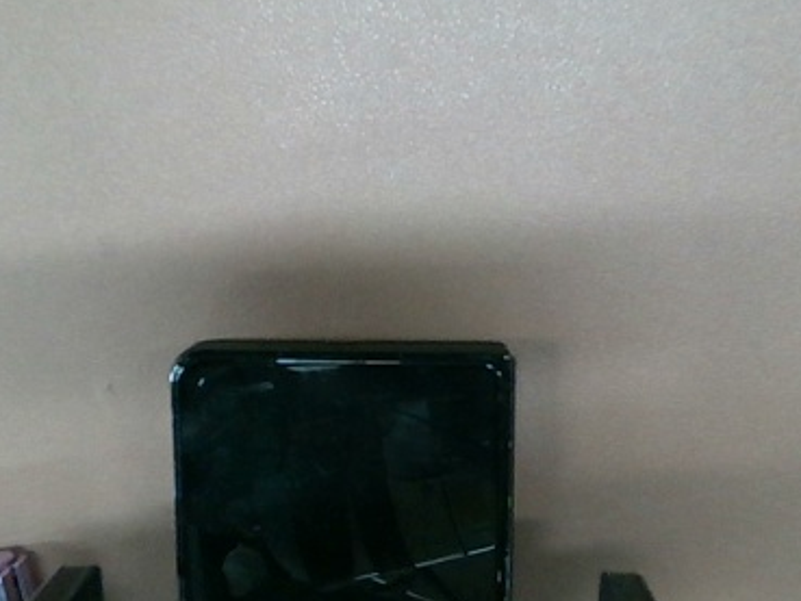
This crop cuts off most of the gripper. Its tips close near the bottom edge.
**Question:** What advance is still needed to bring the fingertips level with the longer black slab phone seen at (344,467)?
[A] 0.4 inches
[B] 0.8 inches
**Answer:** A

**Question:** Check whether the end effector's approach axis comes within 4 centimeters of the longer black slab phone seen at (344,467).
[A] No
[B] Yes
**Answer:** B

